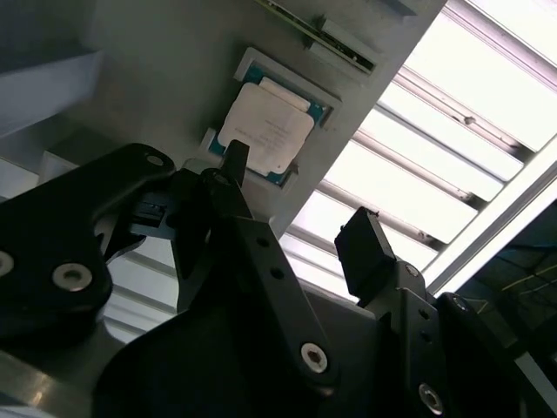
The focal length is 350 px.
**What distance separates pixel (204, 150) from pixel (70, 150)? Answer in cm. A rough figure will do. Digits only.**
7

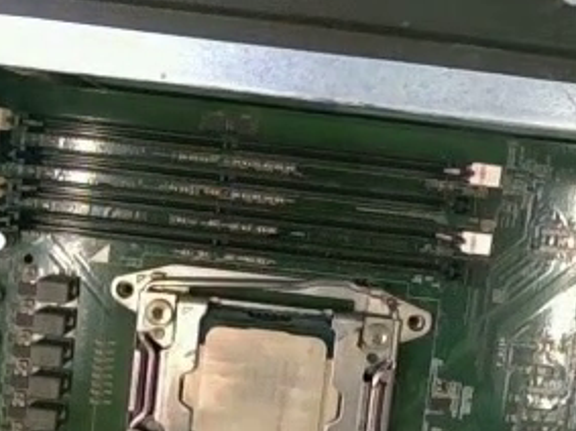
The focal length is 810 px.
**What distance separates pixel (255, 277) from pixel (265, 151)? Answer in cm. A rough figure will do. Digits only.**
4

